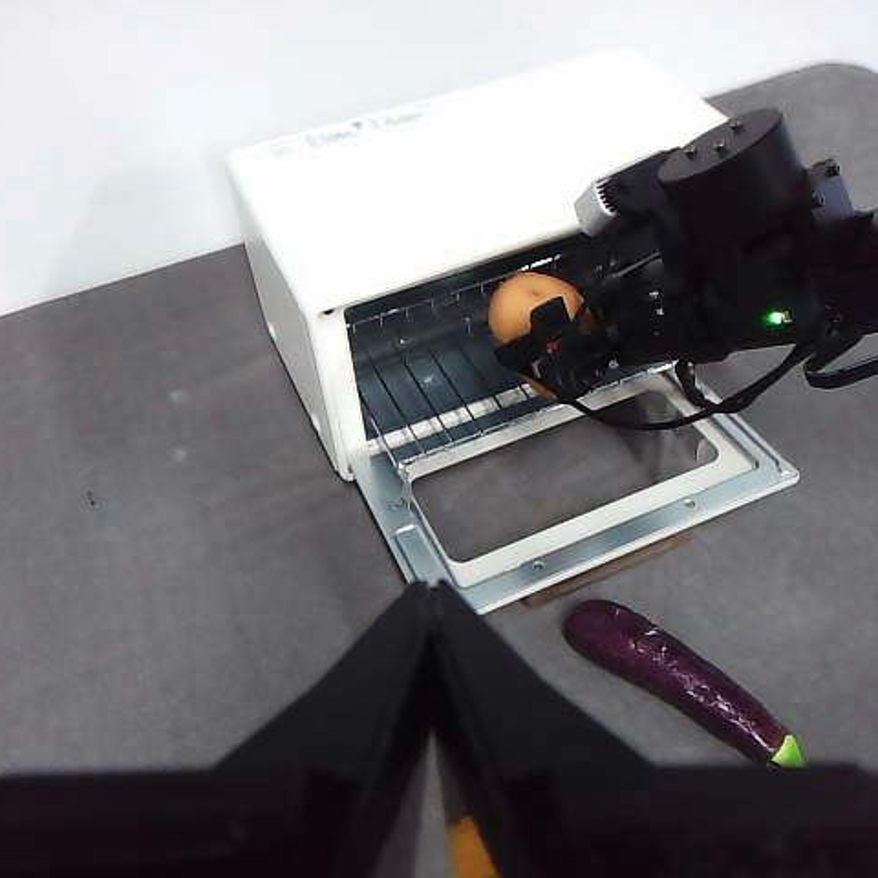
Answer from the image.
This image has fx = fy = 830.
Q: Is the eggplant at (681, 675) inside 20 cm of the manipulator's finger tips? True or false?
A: false
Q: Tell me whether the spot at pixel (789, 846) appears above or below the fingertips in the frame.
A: below
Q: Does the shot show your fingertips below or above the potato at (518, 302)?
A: below
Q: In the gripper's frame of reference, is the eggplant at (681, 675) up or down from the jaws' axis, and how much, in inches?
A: down 9.7
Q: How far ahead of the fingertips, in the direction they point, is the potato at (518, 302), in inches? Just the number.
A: 16.9
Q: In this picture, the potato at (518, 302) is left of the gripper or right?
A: right
